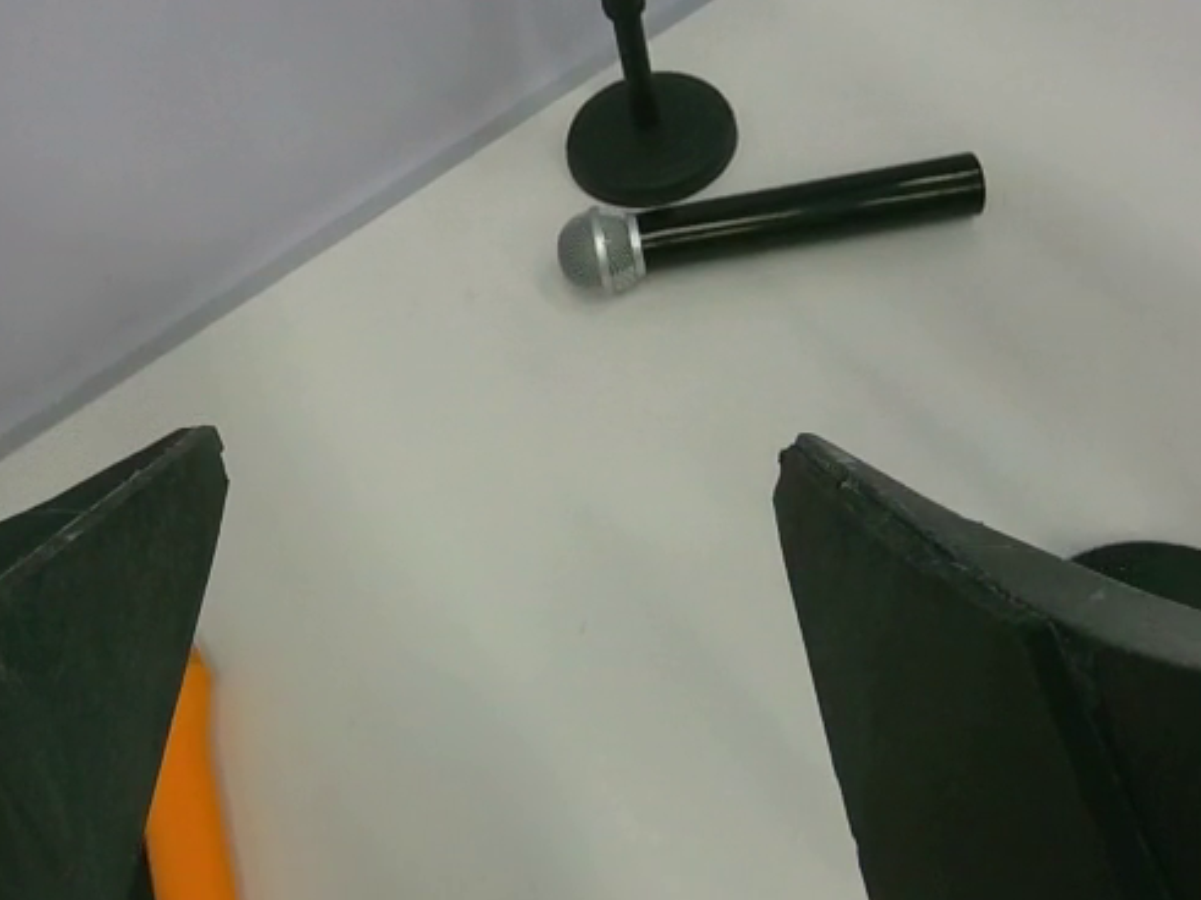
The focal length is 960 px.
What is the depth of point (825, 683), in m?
0.126
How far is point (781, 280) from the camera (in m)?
0.540
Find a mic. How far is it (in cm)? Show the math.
Position in the image: (607, 248)
Edges: (558, 257), (984, 195)
Apparent size = √((984 - 558)² + (257 - 195)²) = 430 px
Real size ≈ 23.1 cm
Depth = focal length × real size / apparent size = 960 × 23.1 / 430 = 51.6 cm
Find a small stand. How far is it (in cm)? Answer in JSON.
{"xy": [651, 140], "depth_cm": 60.6}
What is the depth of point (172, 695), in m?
0.129
